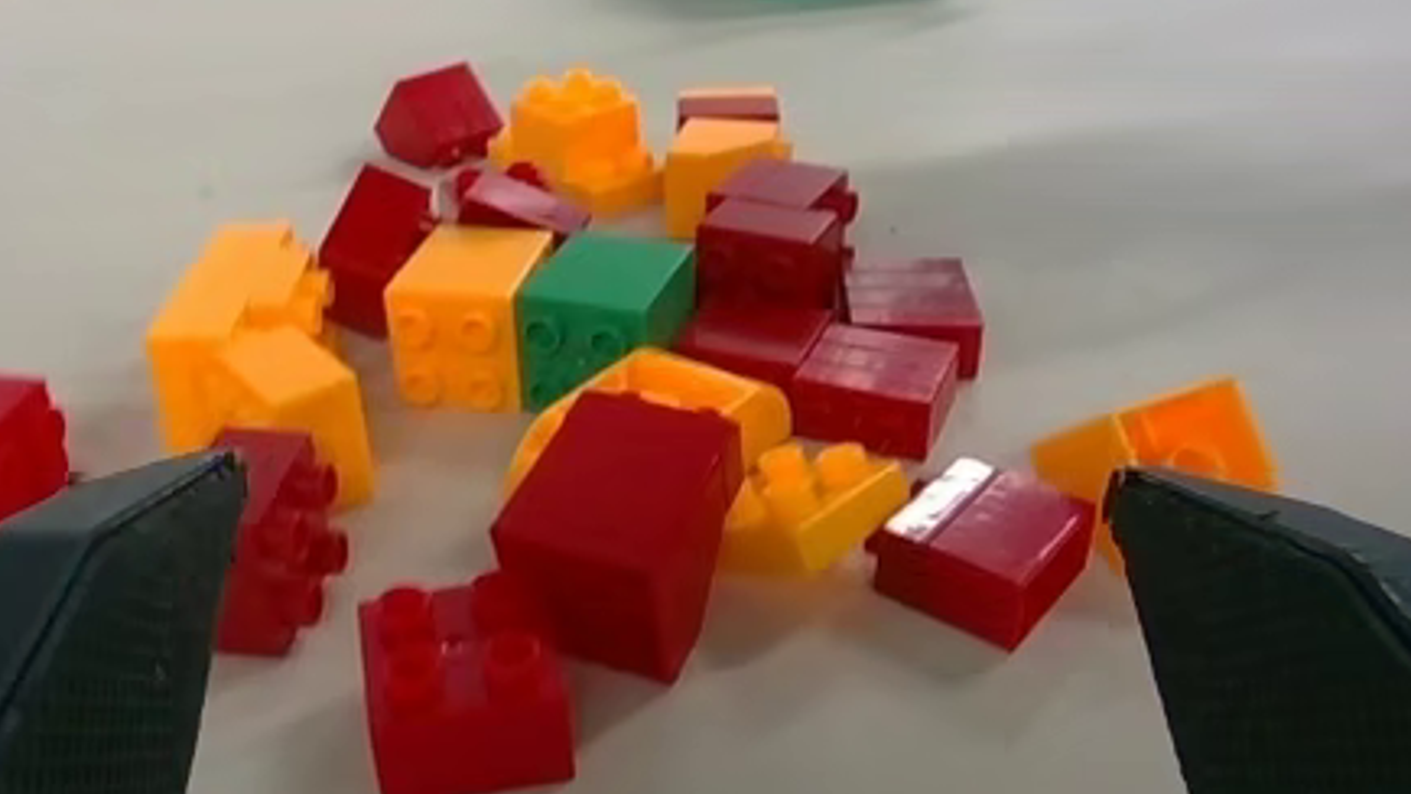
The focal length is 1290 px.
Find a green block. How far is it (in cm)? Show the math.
Position in the image: (606, 307)
Edge pixels: (519, 342), (693, 254)
Size in pixels = √((693 - 519)² + (342 - 254)²) = 195 px
True size ≈ 4.8 cm
Depth = focal length × true size / size in pixels = 1290 × 4.8 / 195 = 31.8 cm
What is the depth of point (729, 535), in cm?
24.2
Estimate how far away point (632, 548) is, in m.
0.215
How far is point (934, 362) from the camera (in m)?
0.280
